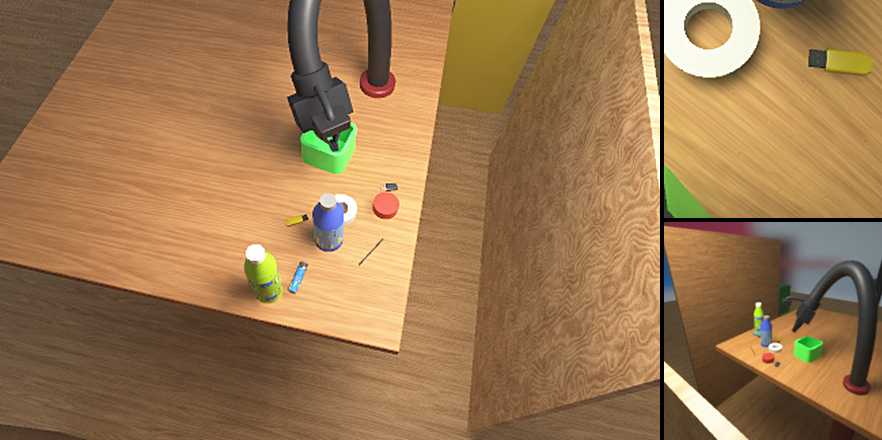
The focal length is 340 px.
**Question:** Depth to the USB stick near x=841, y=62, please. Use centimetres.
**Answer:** Approx. 23.7 cm.

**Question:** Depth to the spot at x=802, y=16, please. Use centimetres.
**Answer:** Approx. 23.9 cm.

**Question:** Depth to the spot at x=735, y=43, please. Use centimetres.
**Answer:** Approx. 21.2 cm.

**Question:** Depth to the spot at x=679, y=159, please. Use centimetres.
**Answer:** Approx. 22.7 cm.

